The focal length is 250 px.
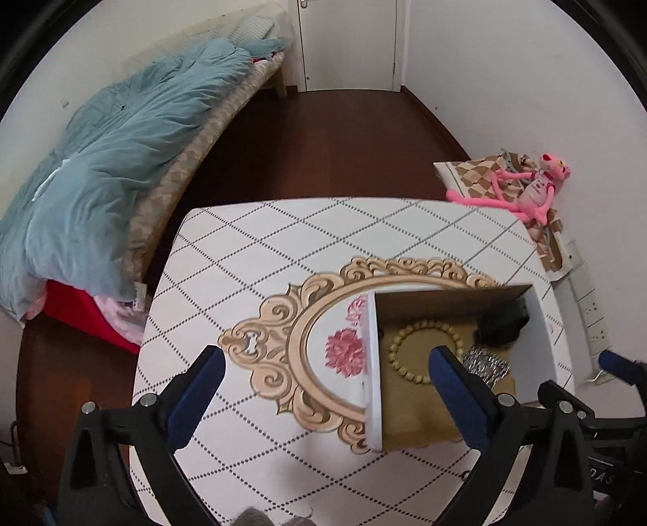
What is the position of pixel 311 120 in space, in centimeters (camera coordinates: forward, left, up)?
(143.0, 9.4, 103.3)

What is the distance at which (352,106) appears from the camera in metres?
1.559

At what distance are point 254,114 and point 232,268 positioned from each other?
1.827 meters

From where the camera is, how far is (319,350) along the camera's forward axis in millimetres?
240

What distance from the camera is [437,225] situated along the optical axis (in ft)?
1.041

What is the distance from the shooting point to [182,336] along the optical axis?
24.9 cm

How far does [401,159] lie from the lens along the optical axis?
1.152 meters

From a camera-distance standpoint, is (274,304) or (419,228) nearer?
(274,304)

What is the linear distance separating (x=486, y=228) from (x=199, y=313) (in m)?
0.412

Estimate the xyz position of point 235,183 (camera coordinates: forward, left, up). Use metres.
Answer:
(1.087, 0.432, 0.439)

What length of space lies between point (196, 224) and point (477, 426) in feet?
1.301

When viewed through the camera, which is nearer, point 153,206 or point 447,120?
point 153,206

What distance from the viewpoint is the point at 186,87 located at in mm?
492

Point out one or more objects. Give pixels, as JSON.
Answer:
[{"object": "bracelet", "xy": [421, 352]}, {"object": "blue duvet", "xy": [101, 170]}]

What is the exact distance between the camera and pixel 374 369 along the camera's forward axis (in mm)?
160

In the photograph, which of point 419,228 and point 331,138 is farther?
point 331,138

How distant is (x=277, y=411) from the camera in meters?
0.209

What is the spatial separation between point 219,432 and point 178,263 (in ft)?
0.745
